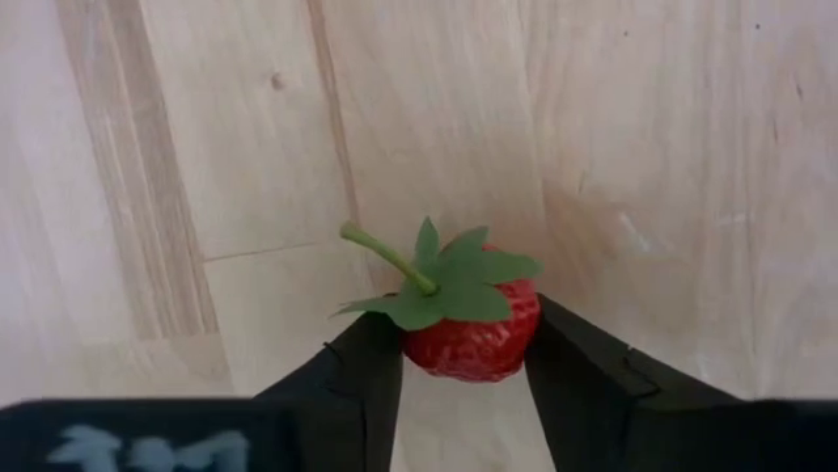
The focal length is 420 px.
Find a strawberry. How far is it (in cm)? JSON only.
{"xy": [469, 325], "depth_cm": 8.4}
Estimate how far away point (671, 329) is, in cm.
10.5
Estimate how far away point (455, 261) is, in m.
0.09
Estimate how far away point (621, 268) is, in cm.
10.4
